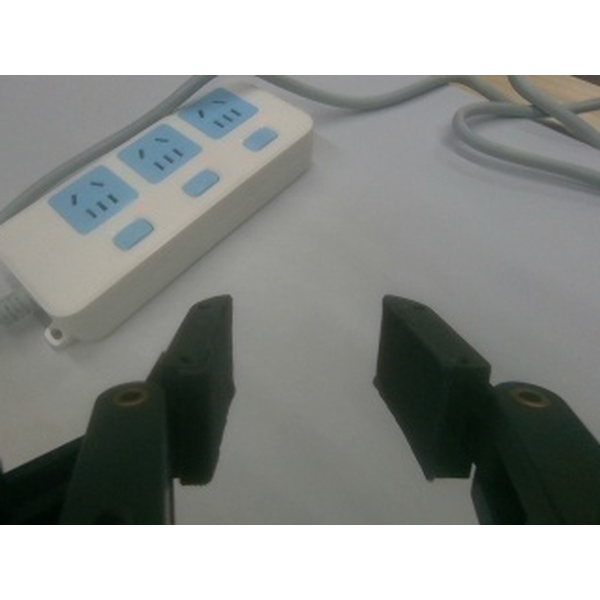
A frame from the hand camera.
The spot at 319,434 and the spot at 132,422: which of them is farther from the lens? spot at 319,434
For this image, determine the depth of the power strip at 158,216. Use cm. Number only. 18.8
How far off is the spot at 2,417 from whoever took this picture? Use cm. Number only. 16.9
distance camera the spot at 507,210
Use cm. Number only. 23.1
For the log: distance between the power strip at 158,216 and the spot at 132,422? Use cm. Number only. 14.6
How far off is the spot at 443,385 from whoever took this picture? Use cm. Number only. 7.4
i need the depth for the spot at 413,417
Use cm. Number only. 8.5
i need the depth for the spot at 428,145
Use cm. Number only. 25.4
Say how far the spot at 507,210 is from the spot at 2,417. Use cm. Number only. 27.0
